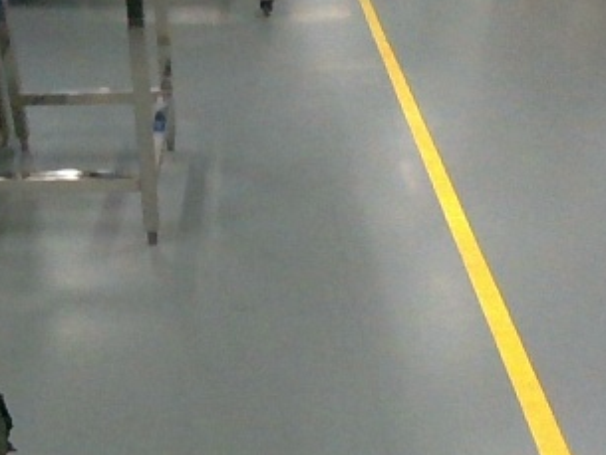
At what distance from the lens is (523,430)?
59.90 inches

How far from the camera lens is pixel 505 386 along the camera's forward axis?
5.342ft

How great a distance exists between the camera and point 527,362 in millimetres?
1696

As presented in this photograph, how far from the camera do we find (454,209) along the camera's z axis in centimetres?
226.4

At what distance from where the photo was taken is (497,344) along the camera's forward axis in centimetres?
173.9

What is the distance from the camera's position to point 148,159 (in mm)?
1917

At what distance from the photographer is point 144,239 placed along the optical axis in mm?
2074
